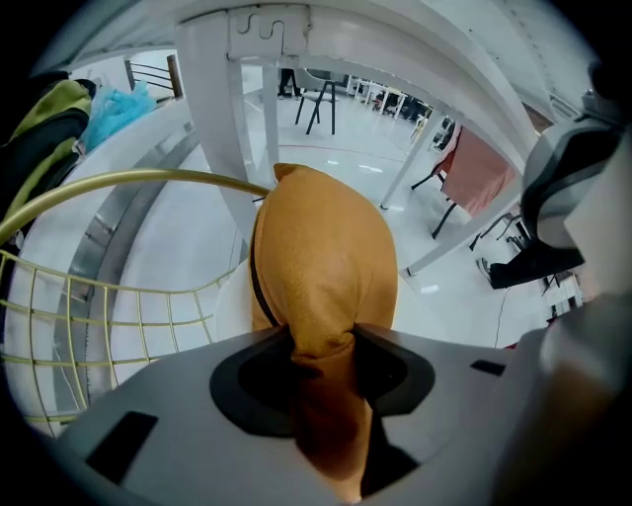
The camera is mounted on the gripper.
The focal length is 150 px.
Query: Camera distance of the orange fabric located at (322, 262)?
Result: About 0.104 m.
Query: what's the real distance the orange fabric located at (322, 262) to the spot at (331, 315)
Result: Approximately 0.037 m.
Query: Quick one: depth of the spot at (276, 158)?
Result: Looks like 0.595 m.
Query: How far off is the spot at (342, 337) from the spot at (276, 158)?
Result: The distance is about 0.725 m.
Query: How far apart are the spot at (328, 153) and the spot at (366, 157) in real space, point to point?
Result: Roughly 0.410 m.
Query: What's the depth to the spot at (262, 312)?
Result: That's 0.110 m.
